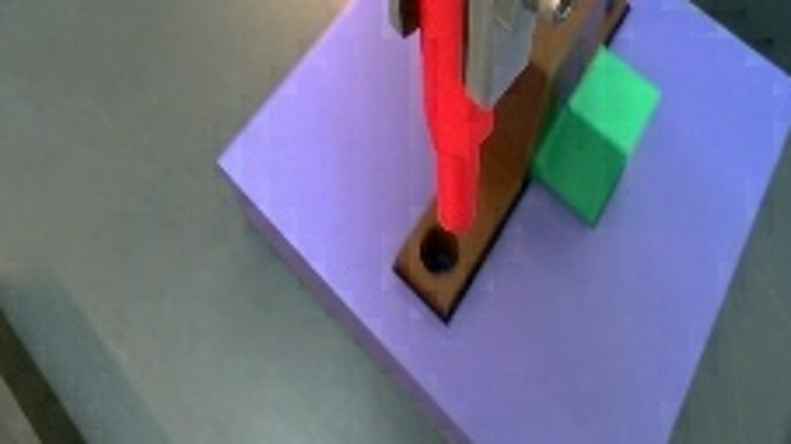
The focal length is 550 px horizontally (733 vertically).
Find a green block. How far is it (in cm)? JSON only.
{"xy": [589, 145], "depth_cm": 23.8}
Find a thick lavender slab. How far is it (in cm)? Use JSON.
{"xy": [565, 368], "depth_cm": 24.6}
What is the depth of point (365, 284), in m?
0.258
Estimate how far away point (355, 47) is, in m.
0.307
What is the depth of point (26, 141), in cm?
34.0
